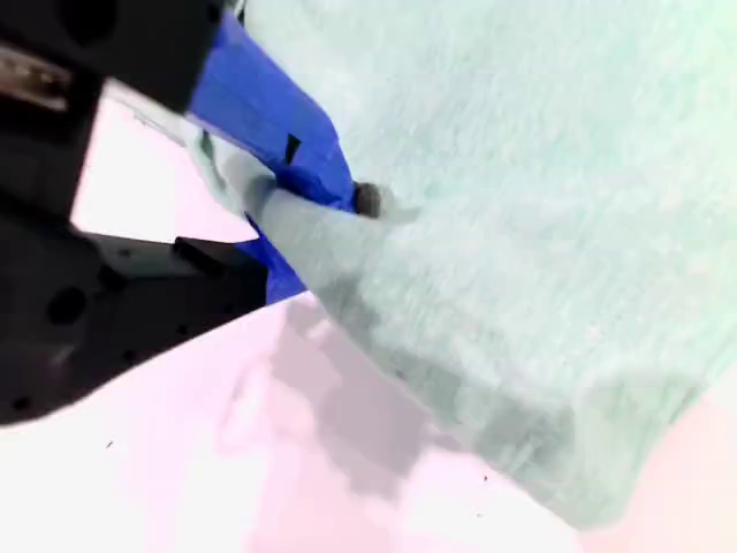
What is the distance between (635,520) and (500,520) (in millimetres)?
29

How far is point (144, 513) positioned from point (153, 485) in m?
0.01

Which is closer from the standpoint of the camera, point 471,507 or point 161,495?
point 471,507

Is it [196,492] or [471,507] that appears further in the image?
[196,492]

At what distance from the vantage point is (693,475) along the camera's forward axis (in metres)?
0.09

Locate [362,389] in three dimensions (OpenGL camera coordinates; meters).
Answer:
(-0.003, -0.032, -0.136)

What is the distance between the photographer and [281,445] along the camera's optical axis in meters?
0.15

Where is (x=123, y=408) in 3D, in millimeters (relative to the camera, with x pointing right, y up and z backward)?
(-111, -57, -202)

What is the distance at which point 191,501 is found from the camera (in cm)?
16.9

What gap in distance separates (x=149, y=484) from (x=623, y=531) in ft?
0.56

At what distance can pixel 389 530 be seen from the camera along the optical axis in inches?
4.90

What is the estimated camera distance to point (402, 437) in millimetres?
127

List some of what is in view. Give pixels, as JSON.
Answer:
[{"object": "tshirt", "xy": [518, 173]}]

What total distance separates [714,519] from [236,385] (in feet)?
0.46

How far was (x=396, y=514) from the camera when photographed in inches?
4.89

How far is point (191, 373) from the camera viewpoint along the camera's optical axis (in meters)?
0.18

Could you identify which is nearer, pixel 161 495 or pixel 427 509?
pixel 427 509

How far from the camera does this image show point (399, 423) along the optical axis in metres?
0.13
